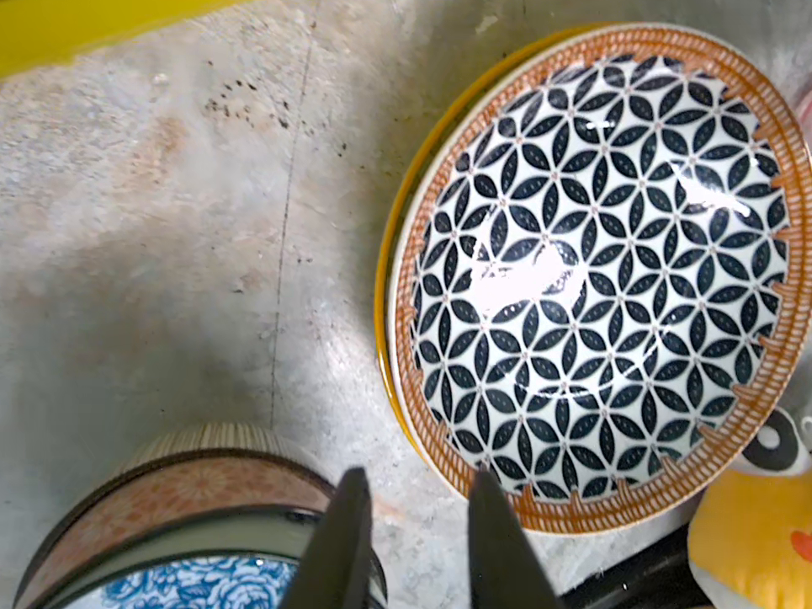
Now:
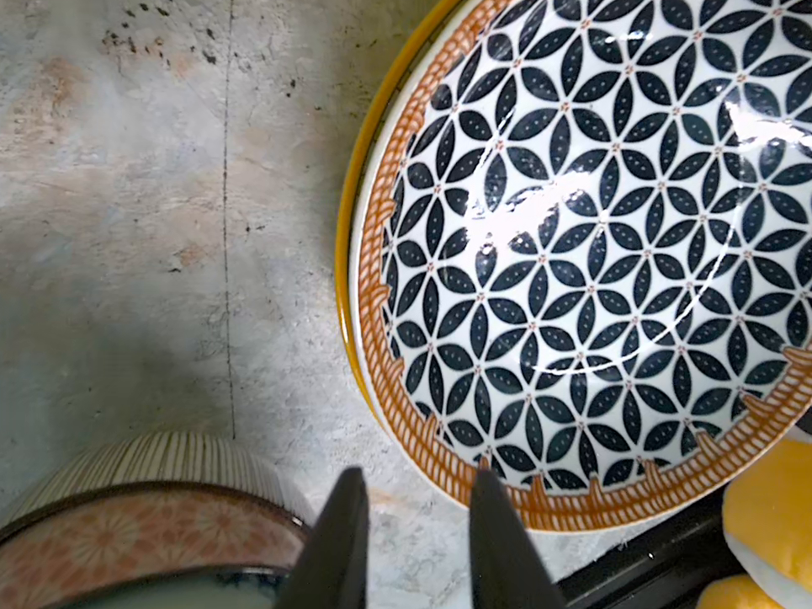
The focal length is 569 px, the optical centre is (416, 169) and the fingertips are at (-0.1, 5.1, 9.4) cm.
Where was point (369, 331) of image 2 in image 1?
[400, 342]
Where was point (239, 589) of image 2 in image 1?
[301, 523]
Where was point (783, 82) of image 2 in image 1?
[725, 165]
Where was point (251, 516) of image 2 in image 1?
[304, 482]
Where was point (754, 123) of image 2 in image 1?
[703, 196]
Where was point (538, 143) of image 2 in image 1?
[533, 203]
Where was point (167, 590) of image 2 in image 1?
[253, 517]
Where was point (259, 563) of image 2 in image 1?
[313, 509]
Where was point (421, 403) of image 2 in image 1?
[435, 410]
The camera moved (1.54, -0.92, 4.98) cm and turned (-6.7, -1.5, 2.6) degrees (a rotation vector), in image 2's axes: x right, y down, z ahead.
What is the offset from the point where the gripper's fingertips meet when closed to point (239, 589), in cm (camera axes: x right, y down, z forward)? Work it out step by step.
Match in image 1: (301, 523)
Lens distortion: small
Without the rotation = (301, 523) rotated by (6.7, 1.5, -2.6) degrees = (337, 439)
Parallax in y = 439 - 589 = -150 px
Pixels from centre = 439 - 169 = 270 px
Depth = (focal length * move down - pixels from centre * move ahead) / parallax = (569 * (-0.92) - 270 * 4.98) / (-150) = (-523.48 - 1344.6) / (-150) = -1868.08 / (-150) = 12.5 cm
Right of the camera: about -3.9 cm
Down from the camera: about 8.6 cm
From the fingertips = (right, down, depth) - fingertips = (-3.9, 8.6, 12.5) - (-0.1, 5.1, 9.4) = (-3.8, 3.5, 3.1) cm
Would closing now pinch that exact spot? no
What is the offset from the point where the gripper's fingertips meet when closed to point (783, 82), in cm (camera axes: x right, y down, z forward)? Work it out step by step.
Match in image 1: (725, 165)
Lens distortion: small
Without the rotation = (725, 165) rotated by (6.7, 1.5, -2.6) degrees = (746, 83)
Parallax in x = 746 - 783 = -37 px
Pixels from centre = 746 - 416 = 330 px
Depth = (focal length * move right - pixels from centre * move ahead) / parallax = (569 * 1.54 - 330 * 4.98) / (-37) = (876.26 - 1643.4) / (-37) = -767.14 / (-37) = 20.7 cm
Right of the camera: about 13.5 cm
Down from the camera: about -3.0 cm
From the fingertips = (right, down, depth) - fingertips = (13.5, -3.0, 20.7) - (-0.1, 5.1, 9.4) = (13.6, -8.1, 11.3) cm
Would closing now pinch that exact spot? no
